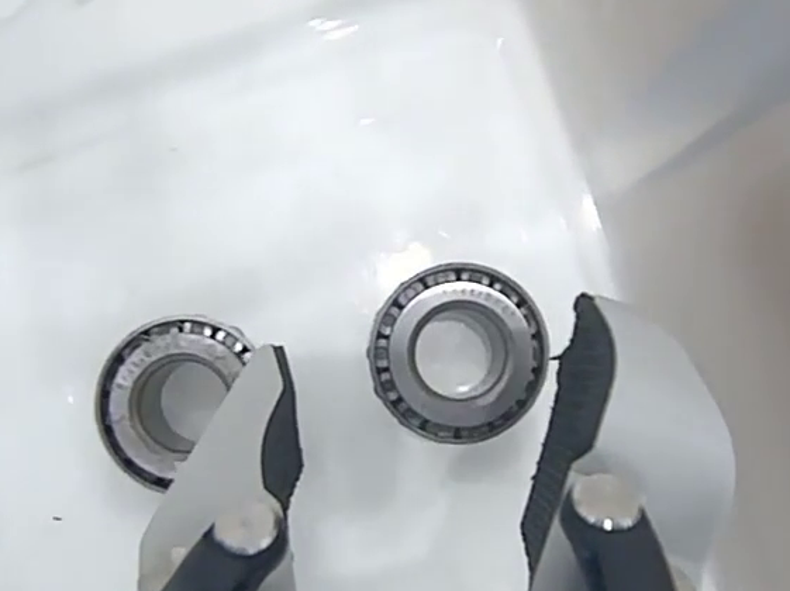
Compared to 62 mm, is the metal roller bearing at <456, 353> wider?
no
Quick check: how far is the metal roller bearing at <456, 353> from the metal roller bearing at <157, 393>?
66 mm
